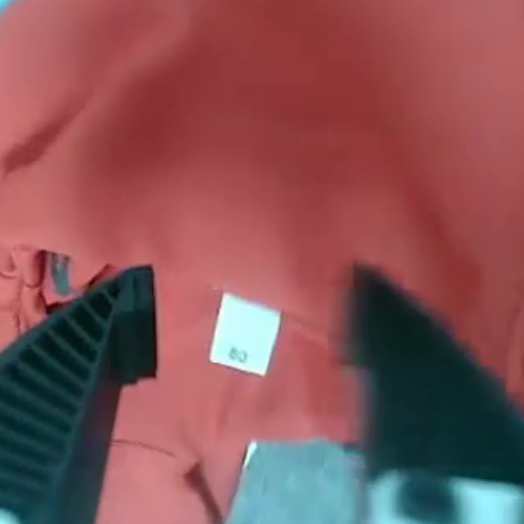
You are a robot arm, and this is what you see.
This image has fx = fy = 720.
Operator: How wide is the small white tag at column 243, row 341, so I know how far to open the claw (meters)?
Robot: 0.014
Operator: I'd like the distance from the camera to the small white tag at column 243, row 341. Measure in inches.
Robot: 6.7
